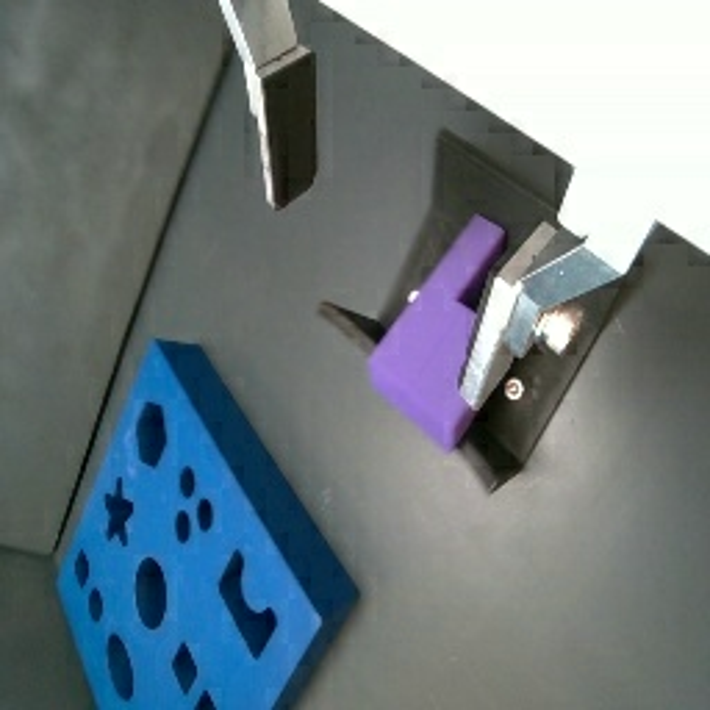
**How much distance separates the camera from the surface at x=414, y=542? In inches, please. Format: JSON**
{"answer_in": 11.5}

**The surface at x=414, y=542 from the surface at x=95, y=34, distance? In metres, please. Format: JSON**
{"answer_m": 0.420}

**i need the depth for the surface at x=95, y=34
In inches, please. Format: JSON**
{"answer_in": 15.1}

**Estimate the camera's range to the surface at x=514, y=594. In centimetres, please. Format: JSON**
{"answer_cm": 25.9}

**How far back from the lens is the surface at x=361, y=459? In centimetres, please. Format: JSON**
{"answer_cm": 31.8}

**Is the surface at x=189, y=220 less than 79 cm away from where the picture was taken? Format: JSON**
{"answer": true}

